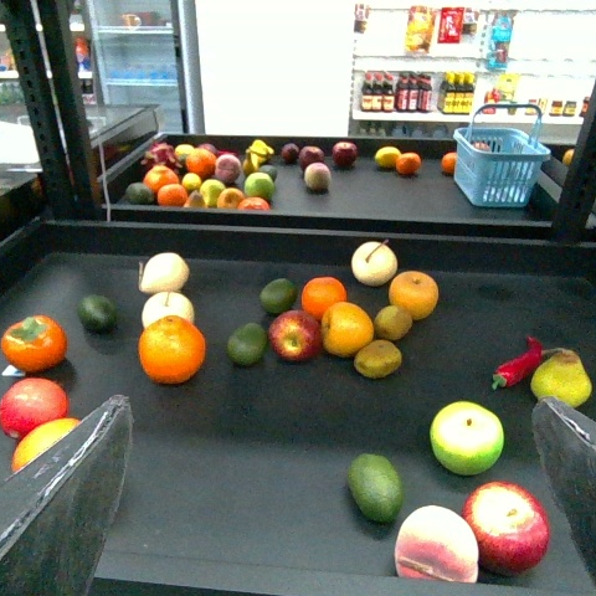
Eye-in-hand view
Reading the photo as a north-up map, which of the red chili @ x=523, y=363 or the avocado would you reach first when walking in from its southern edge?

The avocado.

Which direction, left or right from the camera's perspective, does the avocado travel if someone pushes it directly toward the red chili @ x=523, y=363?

Right.

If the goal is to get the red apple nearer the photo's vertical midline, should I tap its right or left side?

Right.

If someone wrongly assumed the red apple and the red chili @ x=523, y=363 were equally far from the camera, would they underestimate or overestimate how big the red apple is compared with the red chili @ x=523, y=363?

Overestimate.

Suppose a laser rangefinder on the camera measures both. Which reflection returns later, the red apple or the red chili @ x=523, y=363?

The red chili.

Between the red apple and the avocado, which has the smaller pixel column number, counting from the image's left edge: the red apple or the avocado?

The avocado.

